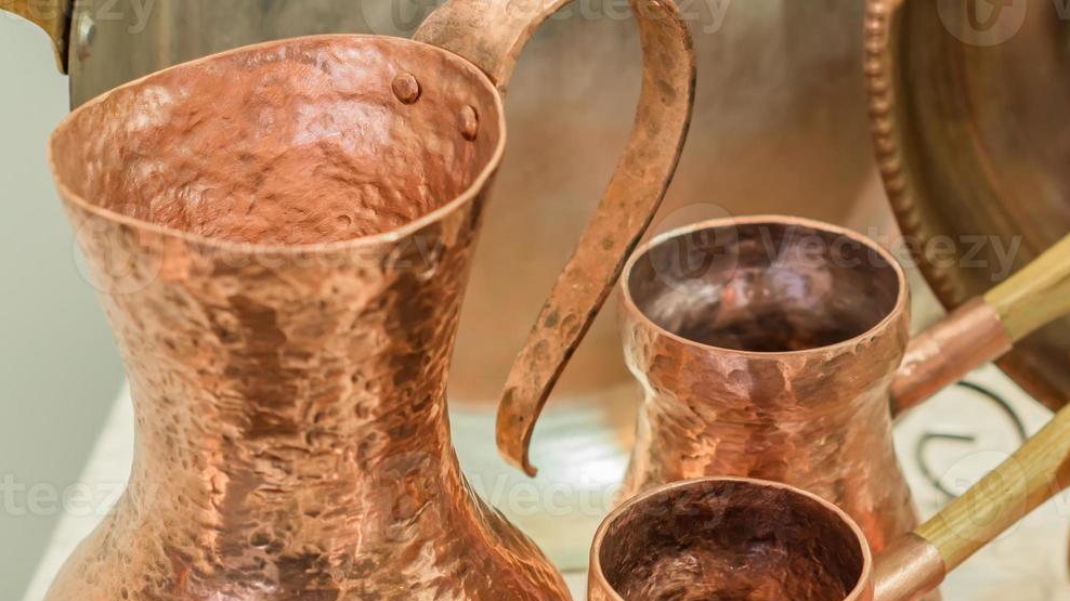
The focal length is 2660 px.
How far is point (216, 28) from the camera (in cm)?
76.6
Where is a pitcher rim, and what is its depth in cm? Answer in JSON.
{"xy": [284, 247], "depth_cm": 58.1}
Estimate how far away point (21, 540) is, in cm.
86.9
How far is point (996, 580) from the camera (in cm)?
87.0
